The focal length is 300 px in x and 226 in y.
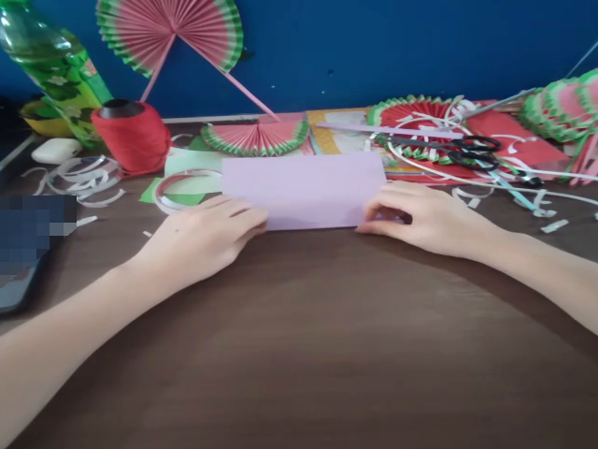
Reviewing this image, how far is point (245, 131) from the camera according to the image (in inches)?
14.83

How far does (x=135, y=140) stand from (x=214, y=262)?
19.4 cm

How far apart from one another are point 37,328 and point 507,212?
407 millimetres

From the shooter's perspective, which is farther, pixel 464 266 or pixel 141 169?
pixel 141 169

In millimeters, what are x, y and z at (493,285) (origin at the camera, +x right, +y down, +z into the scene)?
(159, 66, 260)

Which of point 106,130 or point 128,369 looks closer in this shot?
point 128,369

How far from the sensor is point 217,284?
0.814 ft

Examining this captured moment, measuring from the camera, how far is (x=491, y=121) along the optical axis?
15.66 inches

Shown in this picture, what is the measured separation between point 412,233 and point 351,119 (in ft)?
0.832

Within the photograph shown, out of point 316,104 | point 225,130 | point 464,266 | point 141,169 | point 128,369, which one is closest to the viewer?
point 128,369

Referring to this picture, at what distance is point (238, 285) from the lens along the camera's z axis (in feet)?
0.814

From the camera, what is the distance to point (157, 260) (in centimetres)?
20.9

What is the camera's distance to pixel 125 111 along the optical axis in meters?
0.273

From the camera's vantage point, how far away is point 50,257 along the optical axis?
256 mm

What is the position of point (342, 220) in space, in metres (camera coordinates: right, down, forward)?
(0.043, -0.006, 0.305)

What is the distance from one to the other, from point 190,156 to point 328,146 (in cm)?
17.4

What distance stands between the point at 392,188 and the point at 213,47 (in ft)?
0.947

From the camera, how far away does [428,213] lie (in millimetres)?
249

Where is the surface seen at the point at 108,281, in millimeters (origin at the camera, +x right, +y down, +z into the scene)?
(-131, 52, 201)

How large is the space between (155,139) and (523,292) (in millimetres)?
390

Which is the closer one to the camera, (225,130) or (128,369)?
(128,369)

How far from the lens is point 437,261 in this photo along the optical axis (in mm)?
271

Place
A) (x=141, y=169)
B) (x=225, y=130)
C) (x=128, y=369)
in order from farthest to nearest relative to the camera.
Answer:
(x=225, y=130) → (x=141, y=169) → (x=128, y=369)
